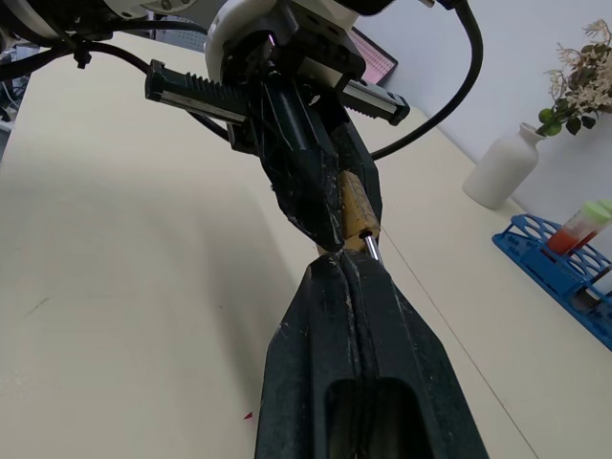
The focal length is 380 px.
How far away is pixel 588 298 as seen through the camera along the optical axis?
0.53 metres

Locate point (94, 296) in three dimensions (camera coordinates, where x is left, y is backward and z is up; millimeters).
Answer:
(141, -254, -48)

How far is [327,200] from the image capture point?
107 mm

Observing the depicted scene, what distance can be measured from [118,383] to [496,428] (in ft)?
0.97

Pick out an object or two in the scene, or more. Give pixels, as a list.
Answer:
- silver shackle (371, 248)

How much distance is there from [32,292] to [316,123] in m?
0.23

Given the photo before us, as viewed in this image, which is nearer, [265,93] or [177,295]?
[265,93]

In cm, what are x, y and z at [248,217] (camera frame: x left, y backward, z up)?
(5.3, -38.0, 0.9)

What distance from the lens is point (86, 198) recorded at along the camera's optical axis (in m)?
0.32

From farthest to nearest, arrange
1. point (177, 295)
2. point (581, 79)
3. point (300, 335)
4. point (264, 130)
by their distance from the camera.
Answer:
point (581, 79), point (177, 295), point (264, 130), point (300, 335)

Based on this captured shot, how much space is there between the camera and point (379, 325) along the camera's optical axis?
2.54 inches

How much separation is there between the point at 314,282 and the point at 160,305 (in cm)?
22.3

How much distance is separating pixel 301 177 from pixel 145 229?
0.24 m

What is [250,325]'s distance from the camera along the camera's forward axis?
284 mm

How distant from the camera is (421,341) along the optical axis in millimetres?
66

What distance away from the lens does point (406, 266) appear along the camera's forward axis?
0.43 m

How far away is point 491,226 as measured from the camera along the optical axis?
63.0cm

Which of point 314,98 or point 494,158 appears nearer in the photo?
point 314,98
